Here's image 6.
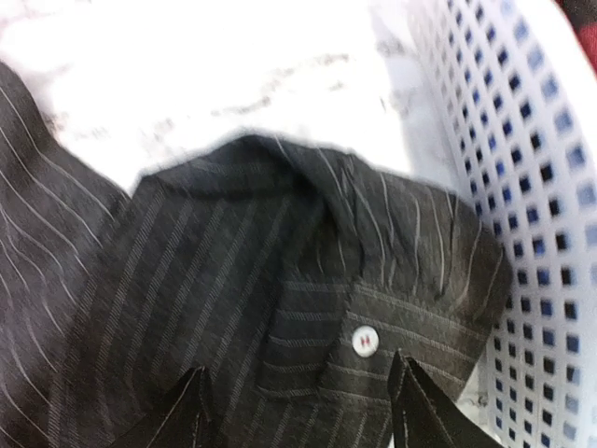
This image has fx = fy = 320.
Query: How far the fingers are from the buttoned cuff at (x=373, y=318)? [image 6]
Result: 4cm
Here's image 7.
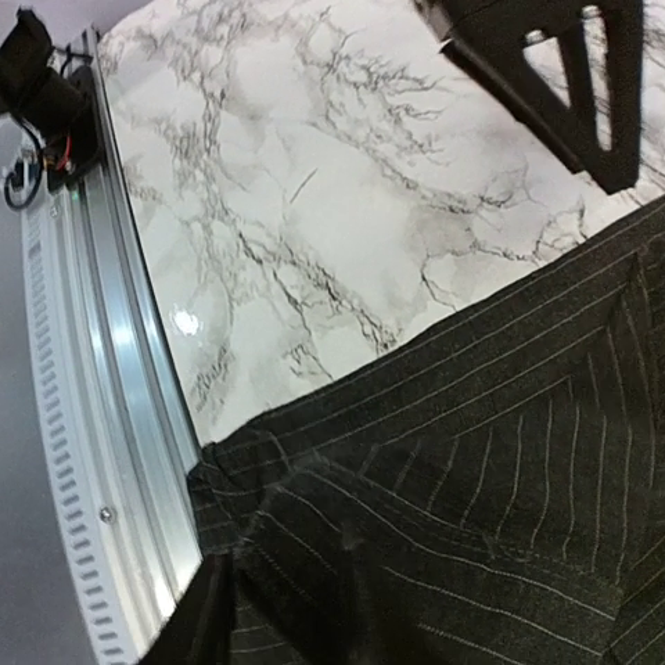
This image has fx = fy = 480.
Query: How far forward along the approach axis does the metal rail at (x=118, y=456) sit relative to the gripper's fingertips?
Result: 16cm
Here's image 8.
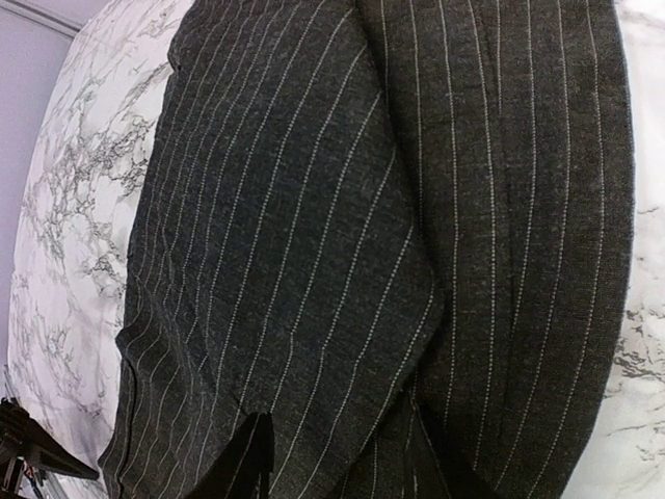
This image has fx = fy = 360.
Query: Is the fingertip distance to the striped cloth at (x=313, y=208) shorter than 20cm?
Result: yes
